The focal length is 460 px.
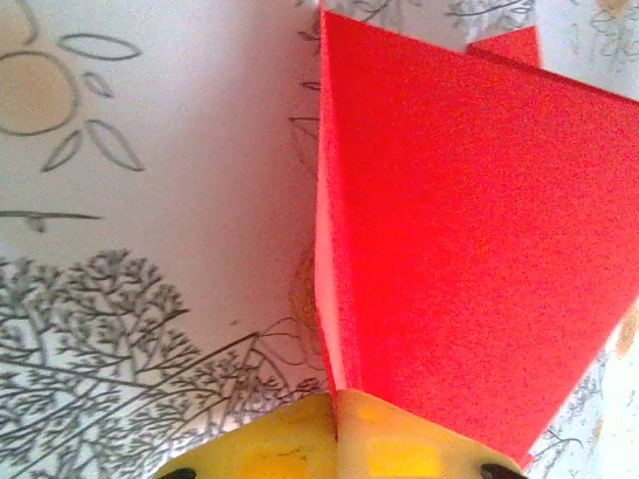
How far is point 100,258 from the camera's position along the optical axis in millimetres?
76

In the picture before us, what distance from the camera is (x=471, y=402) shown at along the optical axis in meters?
0.123

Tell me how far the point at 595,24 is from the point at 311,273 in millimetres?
157

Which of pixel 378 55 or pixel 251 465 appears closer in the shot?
pixel 251 465

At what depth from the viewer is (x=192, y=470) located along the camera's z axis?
0.063 meters

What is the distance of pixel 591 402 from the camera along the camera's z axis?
26.6 cm

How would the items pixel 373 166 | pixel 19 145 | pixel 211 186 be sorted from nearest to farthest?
pixel 19 145
pixel 211 186
pixel 373 166

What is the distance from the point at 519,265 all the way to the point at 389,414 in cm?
5.7

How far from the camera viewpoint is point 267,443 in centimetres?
7.1

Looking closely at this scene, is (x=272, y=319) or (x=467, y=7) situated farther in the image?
(x=467, y=7)

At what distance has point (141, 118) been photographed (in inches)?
2.98

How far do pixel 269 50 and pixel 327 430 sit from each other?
0.070m

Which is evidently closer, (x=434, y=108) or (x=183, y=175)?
(x=183, y=175)

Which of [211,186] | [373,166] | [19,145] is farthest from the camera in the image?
[373,166]

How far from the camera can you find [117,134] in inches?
2.90

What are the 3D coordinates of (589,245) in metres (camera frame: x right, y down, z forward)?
(0.068, 0.001, 0.113)

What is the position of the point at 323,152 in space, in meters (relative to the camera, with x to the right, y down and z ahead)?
(0.001, -0.018, 0.098)

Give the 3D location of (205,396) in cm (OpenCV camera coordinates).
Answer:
(-2.3, 3.2, 9.3)

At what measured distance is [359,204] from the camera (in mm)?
108

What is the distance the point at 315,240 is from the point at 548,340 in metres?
0.069

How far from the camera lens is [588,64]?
0.177m

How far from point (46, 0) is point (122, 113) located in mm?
17
